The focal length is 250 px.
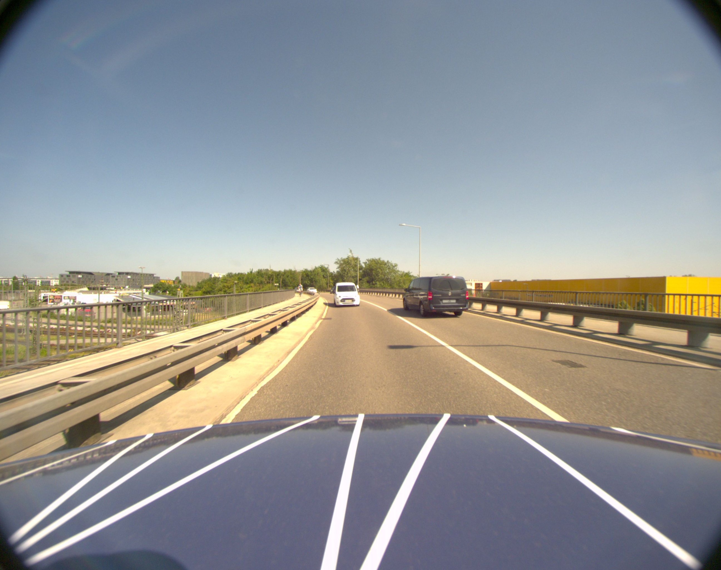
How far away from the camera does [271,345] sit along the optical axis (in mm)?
6736

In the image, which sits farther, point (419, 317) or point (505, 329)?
point (419, 317)

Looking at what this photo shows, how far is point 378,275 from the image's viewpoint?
59.5 meters

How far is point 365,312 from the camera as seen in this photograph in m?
15.4

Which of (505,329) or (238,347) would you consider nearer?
(238,347)

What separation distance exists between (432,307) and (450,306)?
4.30 feet

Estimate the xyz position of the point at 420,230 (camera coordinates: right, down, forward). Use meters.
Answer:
(7.08, -6.93, 30.53)

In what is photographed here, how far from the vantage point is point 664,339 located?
643 cm

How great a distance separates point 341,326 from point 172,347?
5.53 metres

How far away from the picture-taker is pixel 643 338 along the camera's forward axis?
6.54 meters

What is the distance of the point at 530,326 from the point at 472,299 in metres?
2.05

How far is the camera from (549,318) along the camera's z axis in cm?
892

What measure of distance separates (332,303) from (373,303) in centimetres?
397

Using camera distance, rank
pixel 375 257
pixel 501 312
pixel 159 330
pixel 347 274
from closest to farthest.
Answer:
1. pixel 159 330
2. pixel 501 312
3. pixel 347 274
4. pixel 375 257

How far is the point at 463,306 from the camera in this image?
30.5ft

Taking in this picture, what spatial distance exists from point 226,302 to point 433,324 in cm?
845

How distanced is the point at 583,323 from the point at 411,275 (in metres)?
67.2

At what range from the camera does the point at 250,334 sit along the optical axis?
510cm

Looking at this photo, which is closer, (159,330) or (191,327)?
(159,330)

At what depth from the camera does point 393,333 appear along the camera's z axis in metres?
8.53

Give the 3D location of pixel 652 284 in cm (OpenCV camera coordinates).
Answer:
(8634, -105, 7525)

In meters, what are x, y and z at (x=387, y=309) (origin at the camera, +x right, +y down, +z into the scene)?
(1.69, 1.42, 16.71)

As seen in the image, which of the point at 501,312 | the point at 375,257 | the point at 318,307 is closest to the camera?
the point at 501,312
